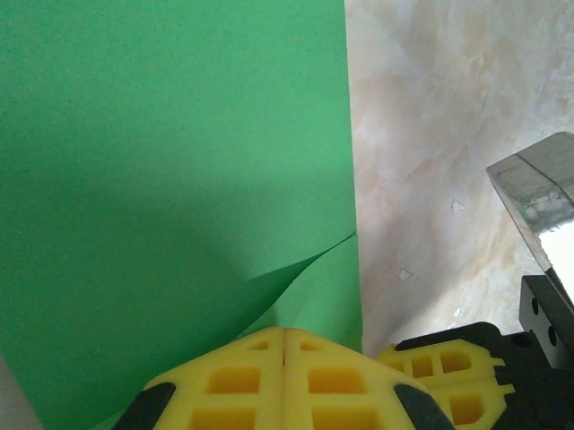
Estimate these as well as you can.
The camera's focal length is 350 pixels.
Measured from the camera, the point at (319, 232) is 11.1cm away.
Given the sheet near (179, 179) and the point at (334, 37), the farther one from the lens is the point at (334, 37).
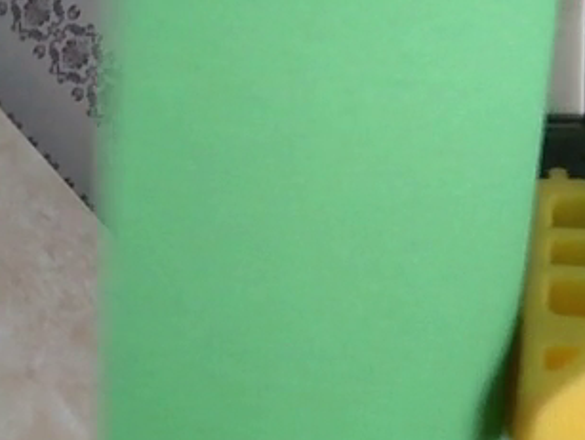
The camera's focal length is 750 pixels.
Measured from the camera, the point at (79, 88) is 78.2cm away.
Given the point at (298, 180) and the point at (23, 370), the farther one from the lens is the point at (23, 370).
